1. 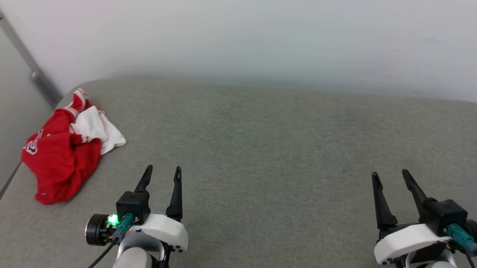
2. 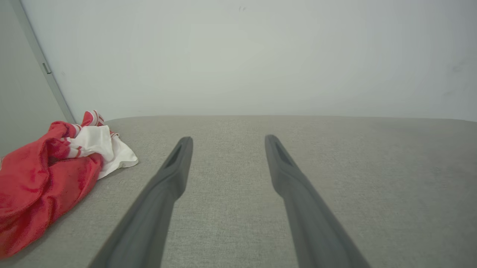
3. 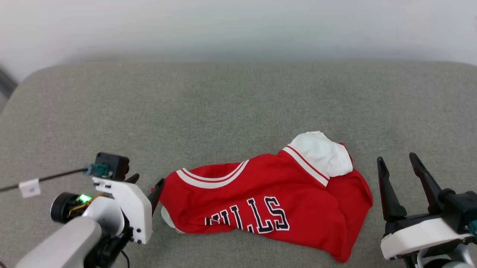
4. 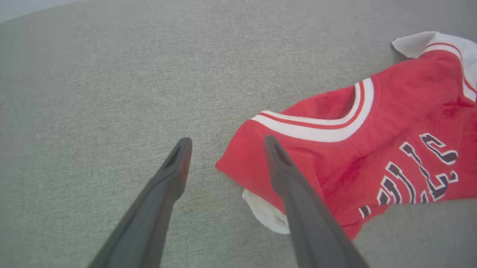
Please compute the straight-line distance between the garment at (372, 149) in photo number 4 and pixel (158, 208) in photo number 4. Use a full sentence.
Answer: The Euclidean distance from the garment at (372, 149) in photo number 4 to pixel (158, 208) in photo number 4 measures 17.8 centimetres.
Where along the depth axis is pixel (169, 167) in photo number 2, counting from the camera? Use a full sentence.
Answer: The camera is separated from pixel (169, 167) in photo number 2 by 8.3 centimetres.
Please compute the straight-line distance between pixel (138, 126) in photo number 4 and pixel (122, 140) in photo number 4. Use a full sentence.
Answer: The distance separating pixel (138, 126) in photo number 4 and pixel (122, 140) in photo number 4 is roughly 2.0 centimetres.
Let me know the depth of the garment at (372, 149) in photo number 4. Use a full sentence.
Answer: The camera depth at the garment at (372, 149) in photo number 4 is 16.0 centimetres.
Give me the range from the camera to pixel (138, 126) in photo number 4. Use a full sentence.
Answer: Pixel (138, 126) in photo number 4 lies at roughly 18.8 centimetres from the camera.
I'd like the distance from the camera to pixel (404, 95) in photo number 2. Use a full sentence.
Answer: Pixel (404, 95) in photo number 2 has a depth from the camera of 62.1 centimetres.
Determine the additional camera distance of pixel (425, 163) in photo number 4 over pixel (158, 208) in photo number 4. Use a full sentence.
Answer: The camera's distance to pixel (425, 163) in photo number 4 is greater than its distance to pixel (158, 208) in photo number 4 by 10.4 centimetres.
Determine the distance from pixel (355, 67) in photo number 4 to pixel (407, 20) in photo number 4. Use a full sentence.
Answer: The straight-line distance between pixel (355, 67) in photo number 4 and pixel (407, 20) in photo number 4 is 17.9 centimetres.
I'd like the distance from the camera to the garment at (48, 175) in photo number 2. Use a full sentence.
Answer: The estimated depth of the garment at (48, 175) in photo number 2 from the camera is 21.2 centimetres.
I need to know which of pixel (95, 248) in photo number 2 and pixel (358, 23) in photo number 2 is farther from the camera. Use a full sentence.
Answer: Of the two, pixel (95, 248) in photo number 2 and pixel (358, 23) in photo number 2, the farther is pixel (358, 23) in photo number 2.
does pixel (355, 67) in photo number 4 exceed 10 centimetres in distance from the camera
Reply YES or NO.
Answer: YES
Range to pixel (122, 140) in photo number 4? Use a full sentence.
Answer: The depth of pixel (122, 140) in photo number 4 is 18.2 centimetres.
